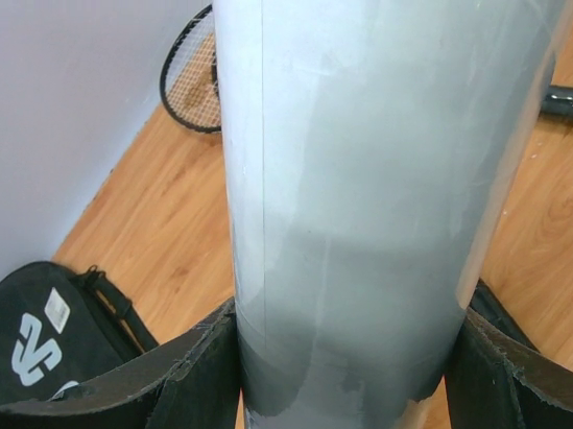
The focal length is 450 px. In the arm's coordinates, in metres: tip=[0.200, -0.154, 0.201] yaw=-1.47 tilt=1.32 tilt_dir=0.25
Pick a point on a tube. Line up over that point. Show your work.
Tube: at (380, 91)
Spot straight below the gripper: (488, 376)
Offset right in the picture ≈ 0.051 m, after correcting for the viewing angle (in raw pixels, the point is left of the landing spot)
Offset up in the picture ≈ 0.004 m
Picture right, in the arm's axes = (cos(yaw), sin(yaw)) = (cos(-1.47), sin(-1.47)) = (0.101, -0.995)
Picture up, in the arm's axes = (-sin(yaw), cos(yaw)) = (0.995, 0.101)
Move = offset right × picture right + offset up × picture up = 0.051 × (0.101, -0.995) + 0.004 × (0.995, 0.101) = (0.009, -0.050) m
Target = tip + move = (0.200, -0.154) + (0.009, -0.050) = (0.209, -0.204) m
Distance to move = √(0.009² + (-0.050)²) = 0.051 m
Lined up before the move (within 0.02 m)? 0.051 ≥ 0.02, so no
